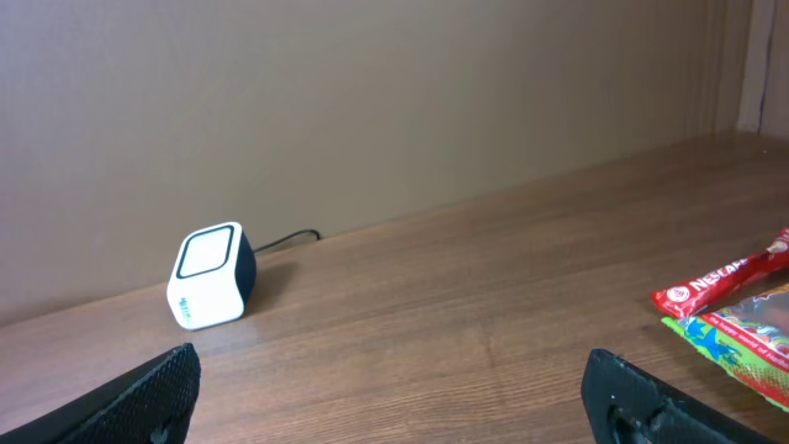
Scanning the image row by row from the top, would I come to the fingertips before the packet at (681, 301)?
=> No.
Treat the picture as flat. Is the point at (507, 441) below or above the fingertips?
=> Below.
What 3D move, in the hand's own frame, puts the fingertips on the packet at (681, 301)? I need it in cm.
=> Right: 23.0 cm, down: 11.8 cm and forward: 19.0 cm.
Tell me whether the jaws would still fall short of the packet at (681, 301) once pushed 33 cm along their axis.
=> No.
